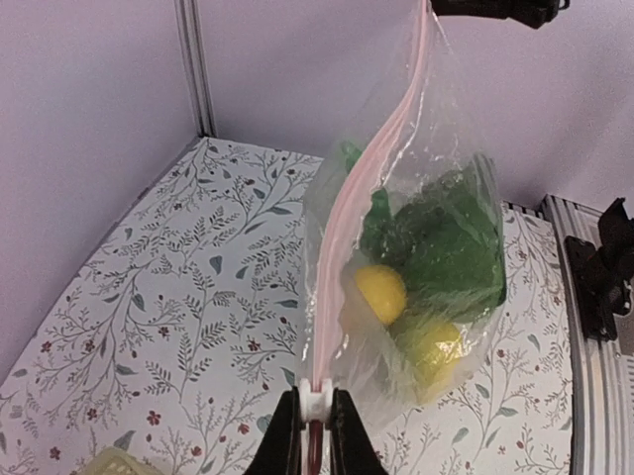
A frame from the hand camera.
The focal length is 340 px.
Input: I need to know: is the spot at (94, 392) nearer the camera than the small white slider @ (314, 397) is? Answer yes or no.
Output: no
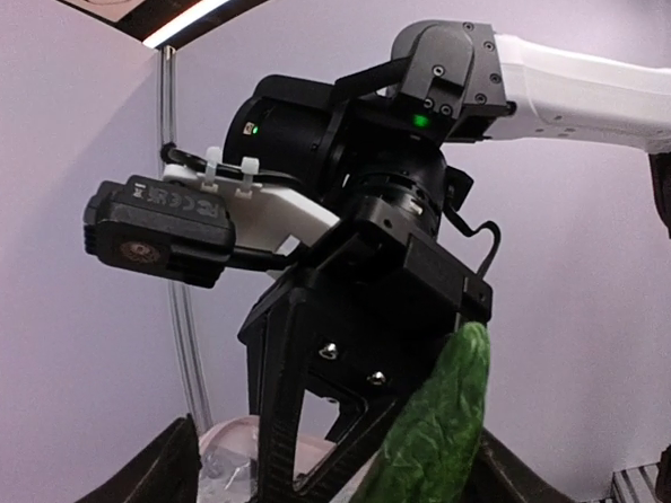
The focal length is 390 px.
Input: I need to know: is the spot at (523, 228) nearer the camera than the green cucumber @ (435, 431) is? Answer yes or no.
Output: no
